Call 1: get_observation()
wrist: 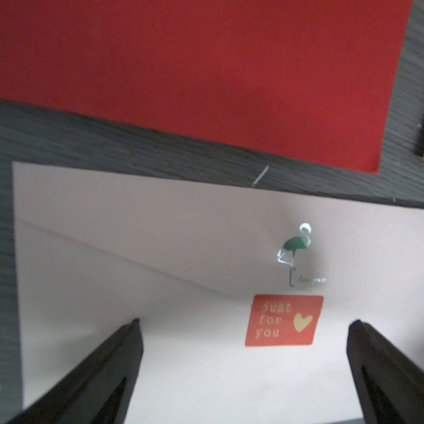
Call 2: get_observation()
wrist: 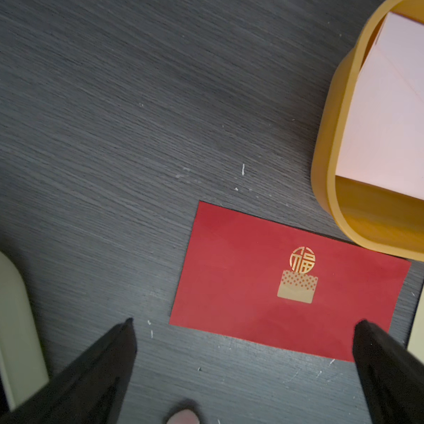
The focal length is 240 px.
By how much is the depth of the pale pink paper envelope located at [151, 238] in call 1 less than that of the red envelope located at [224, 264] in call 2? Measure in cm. 13.6 cm
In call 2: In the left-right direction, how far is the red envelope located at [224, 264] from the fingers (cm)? left 1.3 cm
